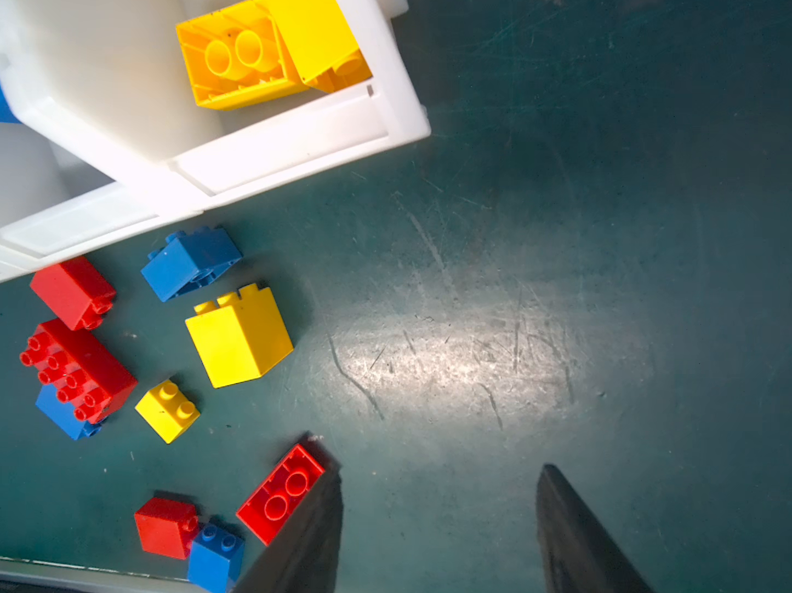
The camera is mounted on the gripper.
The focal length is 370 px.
If the image were mistakenly rotated a full 360 degrees, which side of centre would the yellow lego located at (x=237, y=329) land on, left or right?
left
Suppose the lens faces south horizontally: is the blue lego located at (x=186, y=266) more to the west or east of the image centre?
east
If the yellow lego located at (x=237, y=329) were pushed sideways toward the image's middle, would it go left or right?
right
If paint floods the photo upward from the bottom, does the red lego located at (x=281, y=491) stay clear of it longer than the yellow lego located at (x=237, y=329)?
no
